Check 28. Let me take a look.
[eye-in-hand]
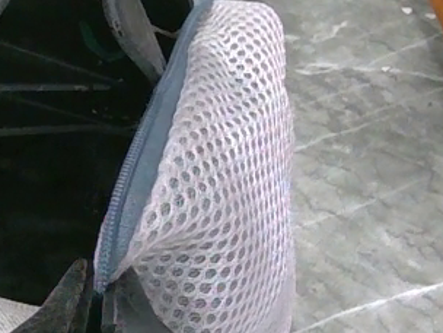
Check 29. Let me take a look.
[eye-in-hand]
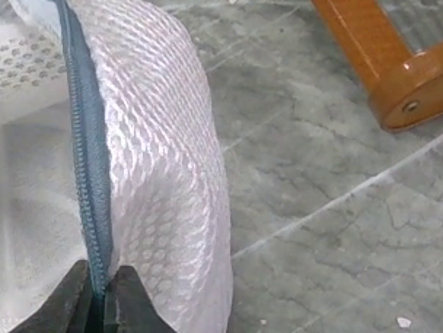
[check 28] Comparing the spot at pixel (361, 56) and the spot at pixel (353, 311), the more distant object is the spot at pixel (361, 56).
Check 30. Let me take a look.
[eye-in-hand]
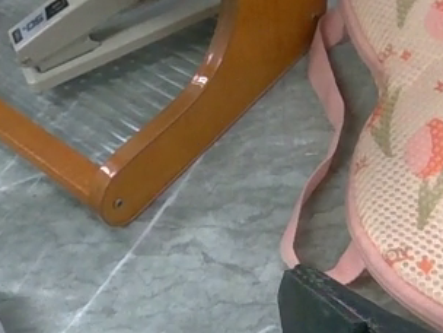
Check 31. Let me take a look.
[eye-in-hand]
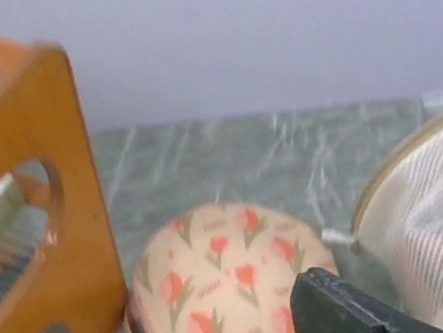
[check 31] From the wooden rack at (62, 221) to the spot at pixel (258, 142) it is 35 cm.
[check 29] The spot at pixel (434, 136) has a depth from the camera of 26 cm.
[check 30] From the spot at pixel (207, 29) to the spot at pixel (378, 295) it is 20 cm.
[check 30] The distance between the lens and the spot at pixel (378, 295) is 30 cm.
